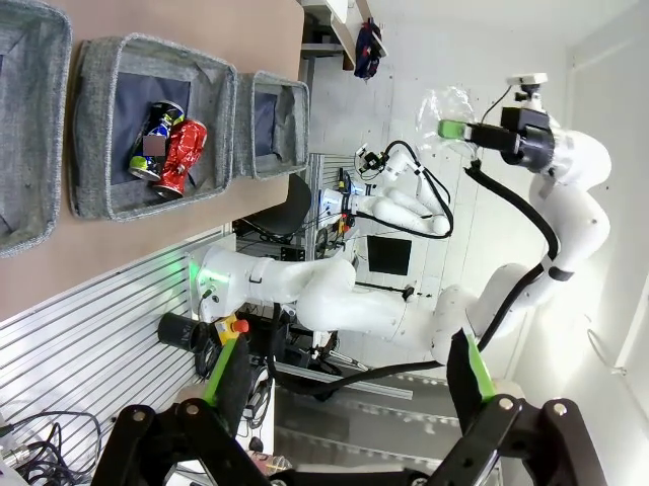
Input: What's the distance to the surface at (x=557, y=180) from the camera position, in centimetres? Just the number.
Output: 52.3
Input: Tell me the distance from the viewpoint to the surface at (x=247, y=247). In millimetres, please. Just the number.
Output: 2288
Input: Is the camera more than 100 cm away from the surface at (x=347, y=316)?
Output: No.
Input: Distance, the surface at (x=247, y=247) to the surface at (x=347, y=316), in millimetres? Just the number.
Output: 1579
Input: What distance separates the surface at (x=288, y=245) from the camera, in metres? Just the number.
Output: 2.094
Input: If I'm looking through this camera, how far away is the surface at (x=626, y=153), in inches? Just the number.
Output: 70.6
